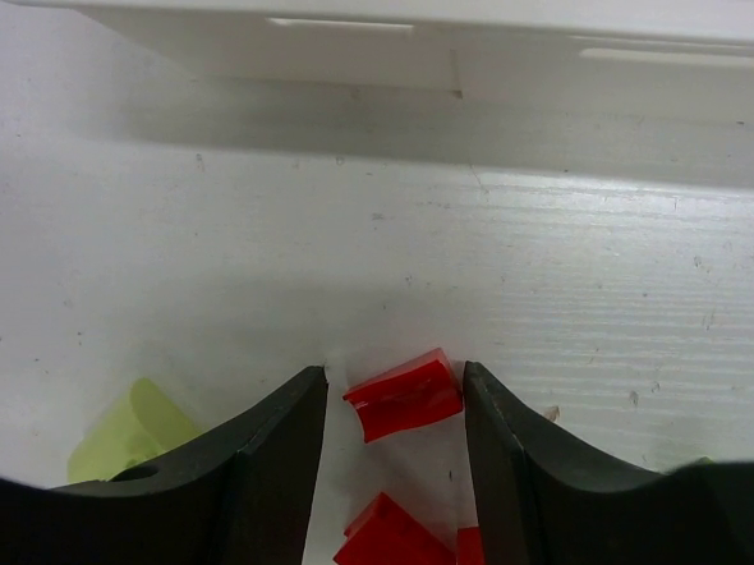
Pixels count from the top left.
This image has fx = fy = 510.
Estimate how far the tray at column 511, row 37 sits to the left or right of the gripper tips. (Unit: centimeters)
2.3 cm to the right
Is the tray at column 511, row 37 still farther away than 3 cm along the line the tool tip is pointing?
no
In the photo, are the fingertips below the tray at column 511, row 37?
yes
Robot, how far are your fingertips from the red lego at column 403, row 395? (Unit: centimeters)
~0.7 cm
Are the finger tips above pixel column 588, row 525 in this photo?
yes
